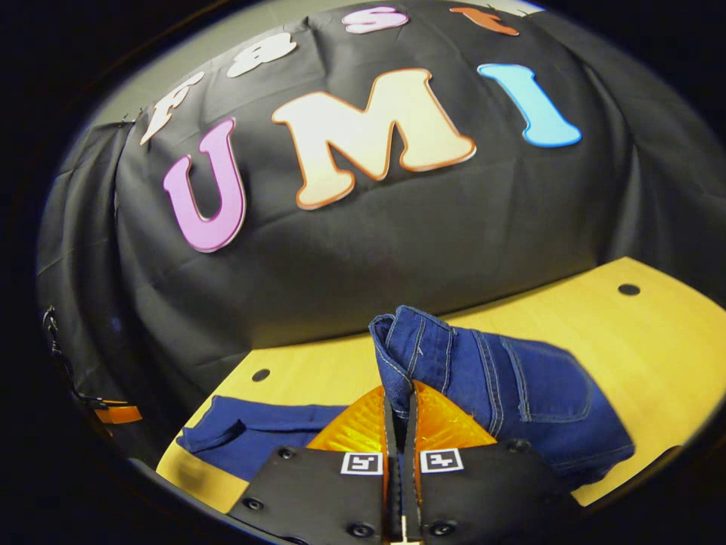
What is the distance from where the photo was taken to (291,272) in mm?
492

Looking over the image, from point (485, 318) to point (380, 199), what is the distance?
1.103ft

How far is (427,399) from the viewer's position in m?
0.107

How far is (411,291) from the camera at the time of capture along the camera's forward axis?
475 millimetres

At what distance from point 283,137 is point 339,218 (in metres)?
0.239

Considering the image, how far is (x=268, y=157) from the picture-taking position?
420 mm

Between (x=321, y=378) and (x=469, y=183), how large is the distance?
507 mm

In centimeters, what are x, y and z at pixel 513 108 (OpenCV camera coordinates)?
(29.5, -40.3, 32.2)

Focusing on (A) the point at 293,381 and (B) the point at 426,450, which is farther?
(A) the point at 293,381

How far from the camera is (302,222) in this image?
0.449 meters

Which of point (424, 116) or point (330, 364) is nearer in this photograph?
point (424, 116)

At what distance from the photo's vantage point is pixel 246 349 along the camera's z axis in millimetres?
621

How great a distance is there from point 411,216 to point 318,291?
253 millimetres

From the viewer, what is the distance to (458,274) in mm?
448

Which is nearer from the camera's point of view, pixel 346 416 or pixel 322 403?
pixel 346 416

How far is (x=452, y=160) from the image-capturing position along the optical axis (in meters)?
0.379

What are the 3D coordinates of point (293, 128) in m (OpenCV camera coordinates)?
(-0.157, -0.332, 0.401)

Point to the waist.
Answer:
[429,356]
